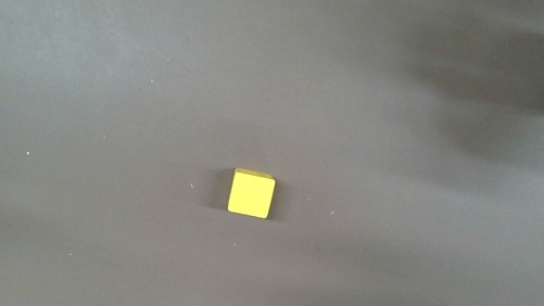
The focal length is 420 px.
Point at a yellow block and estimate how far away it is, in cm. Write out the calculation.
Location: (253, 188)
Opposite edges: (247, 214), (256, 171)
Size in pixels = √((256 - 247)² + (214 - 171)²) = 44 px
Real size ≈ 5.3 cm
Depth = focal length × real size / size in pixels = 420 × 5.3 / 44 = 50.6 cm
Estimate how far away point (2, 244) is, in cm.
58.0
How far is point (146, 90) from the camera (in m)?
0.539
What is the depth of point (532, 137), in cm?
54.7
